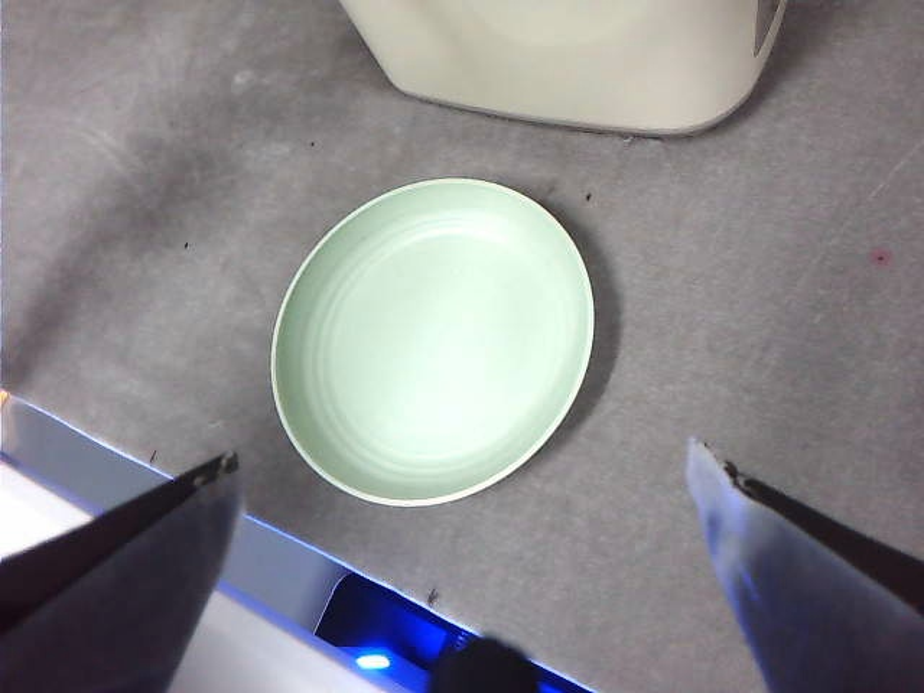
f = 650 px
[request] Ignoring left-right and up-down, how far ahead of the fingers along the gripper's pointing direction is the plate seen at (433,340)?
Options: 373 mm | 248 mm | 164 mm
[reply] 248 mm
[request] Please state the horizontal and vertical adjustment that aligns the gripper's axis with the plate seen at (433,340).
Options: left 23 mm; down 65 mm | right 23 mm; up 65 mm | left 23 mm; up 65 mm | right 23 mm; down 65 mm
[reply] left 23 mm; down 65 mm
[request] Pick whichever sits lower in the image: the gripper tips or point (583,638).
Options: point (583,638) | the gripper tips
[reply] point (583,638)
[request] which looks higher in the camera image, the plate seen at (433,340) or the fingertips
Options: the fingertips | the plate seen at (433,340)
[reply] the plate seen at (433,340)
